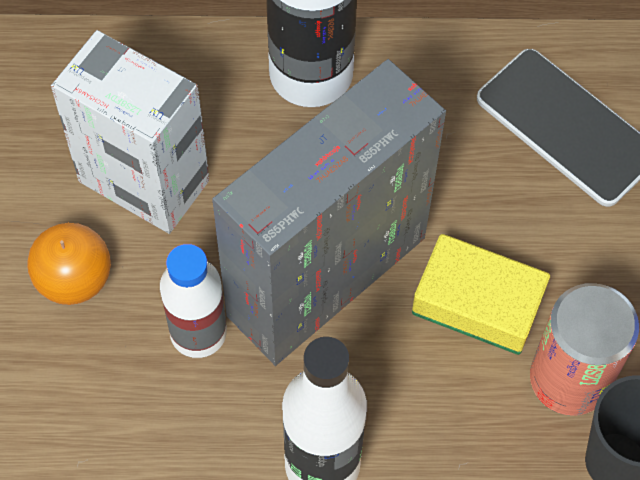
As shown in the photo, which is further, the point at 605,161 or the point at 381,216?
the point at 605,161

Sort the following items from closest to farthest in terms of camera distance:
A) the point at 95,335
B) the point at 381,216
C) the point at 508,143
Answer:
the point at 381,216 → the point at 95,335 → the point at 508,143

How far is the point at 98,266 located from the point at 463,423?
1.054 ft

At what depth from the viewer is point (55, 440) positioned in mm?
1187

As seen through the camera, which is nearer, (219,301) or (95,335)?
(219,301)

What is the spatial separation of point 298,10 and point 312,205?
0.221 meters

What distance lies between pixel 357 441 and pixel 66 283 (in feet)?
0.924

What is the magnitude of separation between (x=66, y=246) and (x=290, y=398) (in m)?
0.260

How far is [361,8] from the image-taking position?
2306 millimetres

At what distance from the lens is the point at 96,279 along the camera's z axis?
1202 millimetres

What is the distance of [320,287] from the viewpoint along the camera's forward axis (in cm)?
115.4

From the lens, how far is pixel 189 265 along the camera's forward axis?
110.6 centimetres

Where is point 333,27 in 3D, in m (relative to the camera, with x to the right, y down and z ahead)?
(0.011, -0.175, 1.218)

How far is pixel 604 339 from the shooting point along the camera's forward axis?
109.7cm

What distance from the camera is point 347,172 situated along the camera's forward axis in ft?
3.449

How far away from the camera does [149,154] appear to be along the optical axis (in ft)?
3.763

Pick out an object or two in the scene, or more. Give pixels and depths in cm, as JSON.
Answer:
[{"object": "bottle", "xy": [193, 302], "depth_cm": 112.7}]

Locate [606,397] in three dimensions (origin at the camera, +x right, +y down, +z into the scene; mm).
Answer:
(215, 118, 1111)
